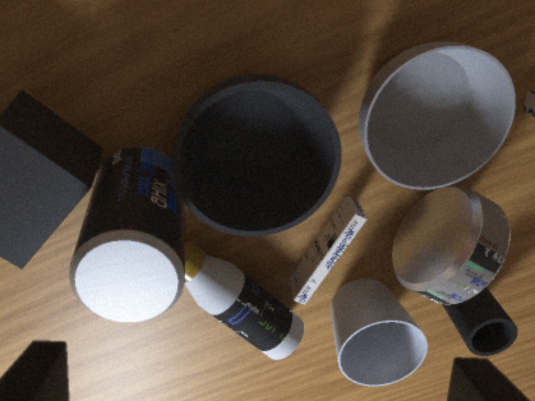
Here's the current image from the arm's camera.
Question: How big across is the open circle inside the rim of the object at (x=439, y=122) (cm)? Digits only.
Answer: 9.5

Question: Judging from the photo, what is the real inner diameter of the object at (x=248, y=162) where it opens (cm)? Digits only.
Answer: 10.1

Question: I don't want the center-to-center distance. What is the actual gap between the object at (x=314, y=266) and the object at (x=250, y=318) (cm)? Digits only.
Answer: 1.3

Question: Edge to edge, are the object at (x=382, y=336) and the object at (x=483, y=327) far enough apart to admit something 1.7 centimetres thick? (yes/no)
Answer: Yes.

